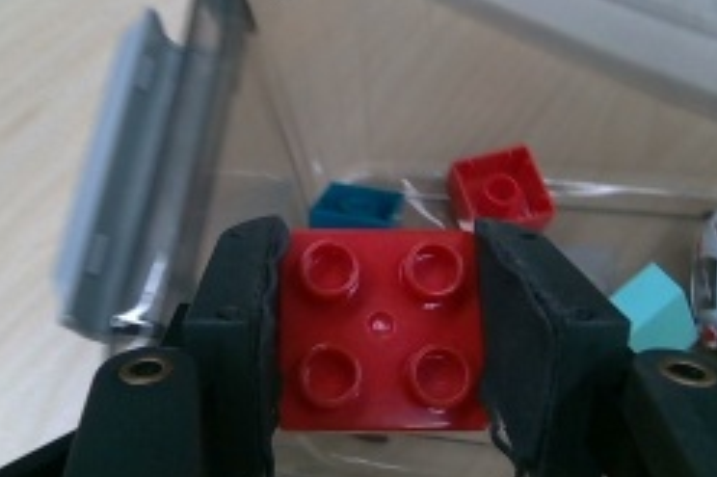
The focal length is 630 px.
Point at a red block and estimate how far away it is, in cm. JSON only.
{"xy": [380, 348], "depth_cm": 10.3}
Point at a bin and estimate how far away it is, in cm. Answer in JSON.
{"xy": [677, 39], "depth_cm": 28.7}
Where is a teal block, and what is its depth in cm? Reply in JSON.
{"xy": [654, 304], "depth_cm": 21.2}
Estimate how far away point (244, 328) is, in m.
0.078
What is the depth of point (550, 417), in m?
0.077
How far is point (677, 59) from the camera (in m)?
0.283
